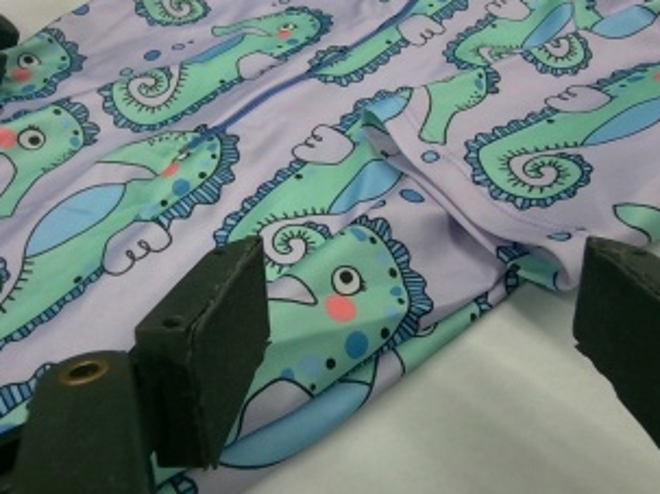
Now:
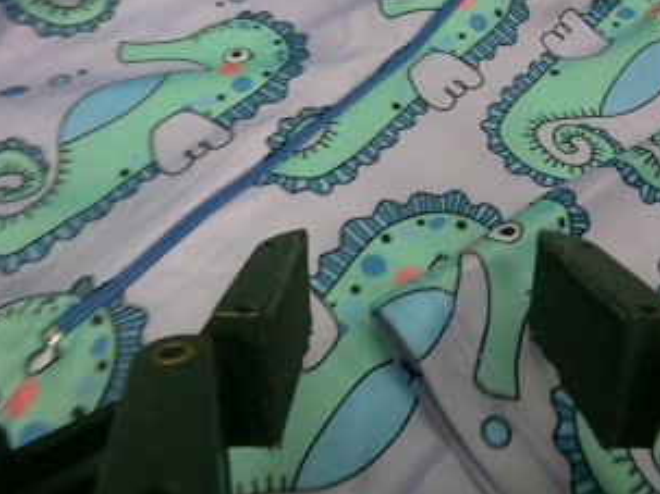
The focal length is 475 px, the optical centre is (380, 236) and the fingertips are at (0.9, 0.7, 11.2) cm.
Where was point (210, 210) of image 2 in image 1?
[275, 91]
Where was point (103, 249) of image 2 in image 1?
[212, 113]
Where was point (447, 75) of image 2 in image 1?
[421, 26]
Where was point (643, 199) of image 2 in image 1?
[538, 70]
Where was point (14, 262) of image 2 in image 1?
[159, 126]
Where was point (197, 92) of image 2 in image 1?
[263, 43]
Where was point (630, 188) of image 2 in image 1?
[529, 64]
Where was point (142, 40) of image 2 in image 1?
[226, 24]
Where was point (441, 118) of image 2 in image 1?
[417, 50]
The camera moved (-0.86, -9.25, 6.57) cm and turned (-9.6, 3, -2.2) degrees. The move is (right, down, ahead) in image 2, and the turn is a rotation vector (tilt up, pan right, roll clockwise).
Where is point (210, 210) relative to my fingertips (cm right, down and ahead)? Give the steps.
In image 1: (275, 91)
Lens distortion: small
With the camera's turn undone = (275, 91) rotated by (9.6, -3, 2.2) degrees = (248, -9)
Shift in y = -9 - 210 = -219 px
Pixels from centre = -9 - 236 = -245 px
Depth = (focal length * move down - pixels from centre * move ahead) / shift = (475 * (-9.25) - (-245) * 6.57) / (-219) = (-4393.75 - (-1609.65)) / (-219) = -2784.1 / (-219) = 12.7 cm
Right of the camera = (x - centre x) * depth / focal length = (210 - 380) * 12.7 / 475 = -4.5 cm
Down from the camera = (y - centre y) * depth / focal length = (210 - 236) * 12.7 / 475 = -0.7 cm
From the fingertips = (right, down, depth) - fingertips = (-4.5, -0.7, 12.7) - (0.9, 0.7, 11.2) = (-5.4, -1.4, 1.5) cm
If I closed now, would that point be between the fingertips? no
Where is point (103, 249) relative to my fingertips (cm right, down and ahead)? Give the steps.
In image 1: (212, 113)
Lens distortion: small
With the camera's turn undone = (212, 113) rotated by (9.6, -3, 2.2) degrees = (179, 12)
Shift in y = 12 - 249 = -237 px
Pixels from centre = 12 - 236 = -224 px
Depth = (focal length * move down - pixels from centre * move ahead) / shift = (475 * (-9.25) - (-224) * 6.57) / (-237) = (-4393.75 - (-1471.68)) / (-237) = -2922.07 / (-237) = 12.3 cm
Right of the camera = (x - centre x) * depth / focal length = (103 - 380) * 12.3 / 475 = -7.2 cm
Down from the camera = (y - centre y) * depth / focal length = (249 - 236) * 12.3 / 475 = 0.3 cm
From the fingertips = (right, down, depth) - fingertips = (-7.2, 0.3, 12.3) - (0.9, 0.7, 11.2) = (-8.1, -0.4, 1.1) cm
If I closed now, would that point be between the fingertips? no
